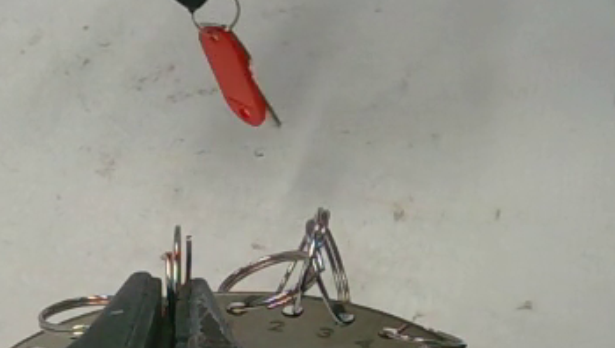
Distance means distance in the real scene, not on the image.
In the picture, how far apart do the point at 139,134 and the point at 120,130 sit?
0.013 meters

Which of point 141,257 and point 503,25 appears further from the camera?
point 503,25

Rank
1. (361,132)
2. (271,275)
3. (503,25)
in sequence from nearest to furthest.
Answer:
(271,275), (361,132), (503,25)

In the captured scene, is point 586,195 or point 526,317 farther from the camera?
point 586,195

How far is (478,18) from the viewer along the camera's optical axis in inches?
18.15

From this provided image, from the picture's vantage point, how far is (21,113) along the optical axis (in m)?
0.440

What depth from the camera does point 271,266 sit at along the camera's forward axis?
34.1 centimetres

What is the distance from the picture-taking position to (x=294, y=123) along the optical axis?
40.8 cm

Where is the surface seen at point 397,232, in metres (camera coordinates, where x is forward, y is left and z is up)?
(0.349, -0.039, -0.027)

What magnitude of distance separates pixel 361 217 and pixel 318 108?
0.083m

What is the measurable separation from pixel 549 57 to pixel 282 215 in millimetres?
174

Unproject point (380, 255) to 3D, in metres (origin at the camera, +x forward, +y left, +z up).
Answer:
(0.340, -0.031, -0.036)

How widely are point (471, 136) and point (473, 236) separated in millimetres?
65

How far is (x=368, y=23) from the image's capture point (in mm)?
468

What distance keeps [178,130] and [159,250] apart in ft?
0.281

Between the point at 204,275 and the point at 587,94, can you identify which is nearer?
the point at 204,275

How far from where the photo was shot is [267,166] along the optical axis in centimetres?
38.8

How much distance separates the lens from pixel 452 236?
1.132ft

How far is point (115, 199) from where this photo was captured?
37.9 cm

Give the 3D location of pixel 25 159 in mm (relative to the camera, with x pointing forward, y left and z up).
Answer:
(409, 158, 9)

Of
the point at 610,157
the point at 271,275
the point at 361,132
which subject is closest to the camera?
the point at 271,275

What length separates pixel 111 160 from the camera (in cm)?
40.2

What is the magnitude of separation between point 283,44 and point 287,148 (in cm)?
9.3
